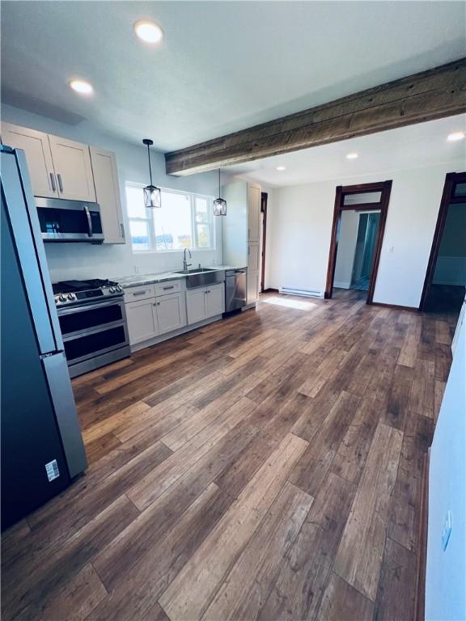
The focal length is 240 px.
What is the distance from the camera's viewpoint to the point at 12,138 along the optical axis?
2.18 meters

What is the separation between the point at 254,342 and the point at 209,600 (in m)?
2.72

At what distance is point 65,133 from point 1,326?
2.78m

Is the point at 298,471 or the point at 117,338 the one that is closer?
the point at 298,471

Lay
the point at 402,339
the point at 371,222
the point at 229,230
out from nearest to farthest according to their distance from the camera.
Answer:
1. the point at 402,339
2. the point at 229,230
3. the point at 371,222

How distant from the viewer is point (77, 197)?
2.66 metres

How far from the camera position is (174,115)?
2562 mm

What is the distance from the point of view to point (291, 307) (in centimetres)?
541

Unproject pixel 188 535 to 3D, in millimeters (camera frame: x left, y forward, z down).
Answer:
(234, 1282, 1195)

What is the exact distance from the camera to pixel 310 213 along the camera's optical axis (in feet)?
19.6

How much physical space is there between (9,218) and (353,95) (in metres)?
2.88

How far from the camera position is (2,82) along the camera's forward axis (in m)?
2.05

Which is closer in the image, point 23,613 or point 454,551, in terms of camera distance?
point 454,551

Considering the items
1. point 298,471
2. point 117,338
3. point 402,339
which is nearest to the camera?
point 298,471

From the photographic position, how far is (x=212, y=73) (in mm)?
1938

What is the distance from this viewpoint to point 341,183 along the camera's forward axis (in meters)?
5.45

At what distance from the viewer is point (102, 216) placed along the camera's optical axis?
2.89m

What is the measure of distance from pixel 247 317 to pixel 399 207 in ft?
12.4

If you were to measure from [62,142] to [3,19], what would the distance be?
3.67 feet

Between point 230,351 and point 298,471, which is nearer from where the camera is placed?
point 298,471

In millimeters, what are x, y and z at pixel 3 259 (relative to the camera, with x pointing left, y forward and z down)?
(1050, 1106, -235)

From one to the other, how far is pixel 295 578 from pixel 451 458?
0.89 metres

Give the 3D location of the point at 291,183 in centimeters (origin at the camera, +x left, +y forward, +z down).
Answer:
(-145, 596, -312)
